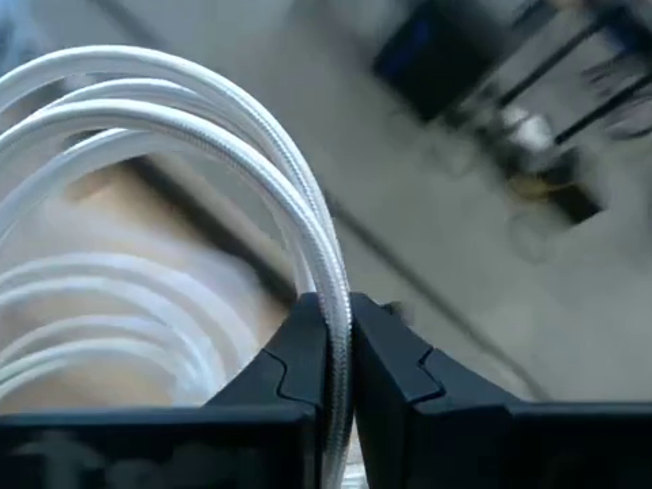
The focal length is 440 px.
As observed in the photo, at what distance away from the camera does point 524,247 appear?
251.8 centimetres

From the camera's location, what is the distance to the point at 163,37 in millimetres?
1745

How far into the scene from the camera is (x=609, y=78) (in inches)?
129.66

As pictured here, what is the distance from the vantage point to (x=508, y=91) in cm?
300.6

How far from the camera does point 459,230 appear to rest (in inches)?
88.79

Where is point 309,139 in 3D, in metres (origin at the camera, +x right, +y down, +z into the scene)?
(-0.078, -0.463, 1.943)

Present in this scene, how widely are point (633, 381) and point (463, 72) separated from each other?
73.41 inches

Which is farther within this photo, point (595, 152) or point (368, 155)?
point (595, 152)

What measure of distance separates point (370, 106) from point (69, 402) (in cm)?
229.2

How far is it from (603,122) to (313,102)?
2.685m

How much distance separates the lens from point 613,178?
12.532 ft

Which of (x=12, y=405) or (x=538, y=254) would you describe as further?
(x=538, y=254)

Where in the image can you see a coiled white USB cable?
(128, 150)

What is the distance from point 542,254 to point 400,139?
1066 millimetres

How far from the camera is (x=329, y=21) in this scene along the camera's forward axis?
8.458 feet

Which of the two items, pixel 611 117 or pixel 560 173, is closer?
pixel 560 173

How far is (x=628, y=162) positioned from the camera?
13.357ft

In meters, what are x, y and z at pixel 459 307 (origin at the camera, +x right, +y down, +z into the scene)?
(0.577, 0.274, 1.961)
